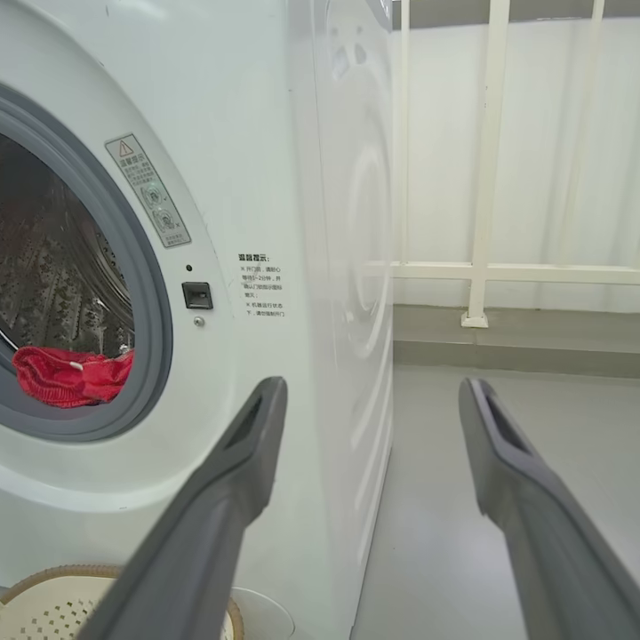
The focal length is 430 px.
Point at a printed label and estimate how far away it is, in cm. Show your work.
Position in the image: (124, 148)
Edge pixels: (119, 138), (181, 244)
Size in pixels = √((181 − 119)² + (244 − 138)²) = 123 px
Actual size ≈ 8.1 cm
Depth = focal length × actual size / size in pixels = 430 × 8.1 / 123 = 28.3 cm
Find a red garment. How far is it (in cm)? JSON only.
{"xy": [68, 379], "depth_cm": 48.0}
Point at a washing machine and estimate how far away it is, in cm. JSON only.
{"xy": [92, 179], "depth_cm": 30.7}
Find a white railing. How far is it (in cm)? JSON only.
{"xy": [479, 269], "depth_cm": 105.1}
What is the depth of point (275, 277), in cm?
29.4
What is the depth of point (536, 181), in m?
1.023
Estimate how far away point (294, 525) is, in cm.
38.5
